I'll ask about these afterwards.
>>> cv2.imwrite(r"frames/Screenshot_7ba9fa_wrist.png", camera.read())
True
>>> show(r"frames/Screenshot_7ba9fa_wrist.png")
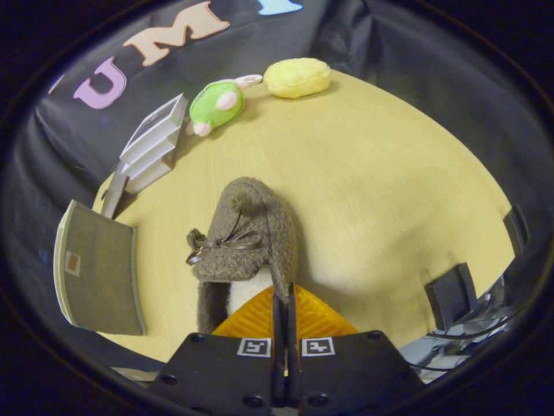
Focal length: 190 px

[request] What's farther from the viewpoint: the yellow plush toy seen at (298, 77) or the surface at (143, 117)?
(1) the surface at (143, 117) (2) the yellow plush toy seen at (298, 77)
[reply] 1
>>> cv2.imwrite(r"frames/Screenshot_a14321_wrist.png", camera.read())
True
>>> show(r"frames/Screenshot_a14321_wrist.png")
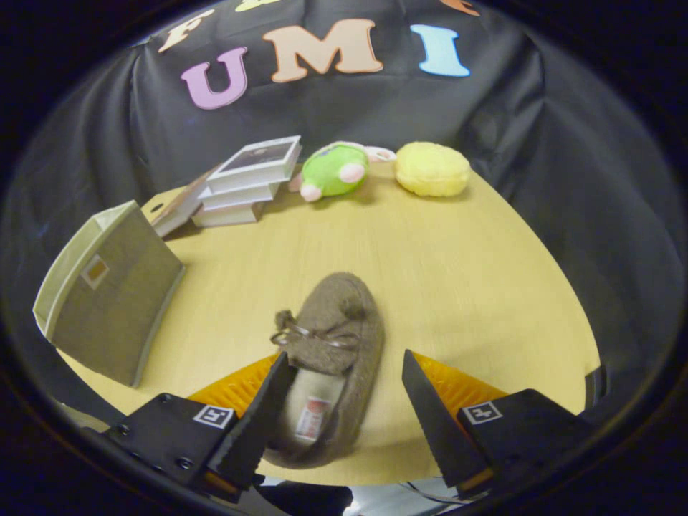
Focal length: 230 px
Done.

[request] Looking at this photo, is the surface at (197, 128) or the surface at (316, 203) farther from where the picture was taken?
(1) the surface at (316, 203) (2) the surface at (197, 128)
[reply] 2
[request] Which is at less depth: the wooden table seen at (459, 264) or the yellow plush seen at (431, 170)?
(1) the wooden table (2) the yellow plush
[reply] 1
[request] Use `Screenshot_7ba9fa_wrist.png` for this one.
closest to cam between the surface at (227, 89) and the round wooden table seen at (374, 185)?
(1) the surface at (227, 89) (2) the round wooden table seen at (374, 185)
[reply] 2
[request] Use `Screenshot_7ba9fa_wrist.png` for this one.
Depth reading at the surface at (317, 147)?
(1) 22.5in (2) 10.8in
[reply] 2
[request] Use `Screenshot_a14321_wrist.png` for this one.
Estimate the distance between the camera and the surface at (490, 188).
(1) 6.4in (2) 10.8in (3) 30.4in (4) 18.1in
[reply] 4
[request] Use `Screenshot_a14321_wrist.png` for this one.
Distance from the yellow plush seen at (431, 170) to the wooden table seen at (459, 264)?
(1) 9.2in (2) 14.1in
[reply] 1
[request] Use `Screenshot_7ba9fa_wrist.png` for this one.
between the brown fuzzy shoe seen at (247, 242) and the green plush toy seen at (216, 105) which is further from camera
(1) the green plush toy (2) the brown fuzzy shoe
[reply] 1
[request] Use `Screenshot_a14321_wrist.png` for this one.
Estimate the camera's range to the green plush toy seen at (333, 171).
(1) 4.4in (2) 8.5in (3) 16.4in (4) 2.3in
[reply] 3
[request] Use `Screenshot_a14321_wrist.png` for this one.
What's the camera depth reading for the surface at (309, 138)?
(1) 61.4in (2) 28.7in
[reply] 2
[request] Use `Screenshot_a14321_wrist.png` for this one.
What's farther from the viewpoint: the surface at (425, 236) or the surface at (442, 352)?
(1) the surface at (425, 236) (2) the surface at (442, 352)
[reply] 1
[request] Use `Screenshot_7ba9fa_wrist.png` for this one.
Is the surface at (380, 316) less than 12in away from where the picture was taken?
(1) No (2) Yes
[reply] 2
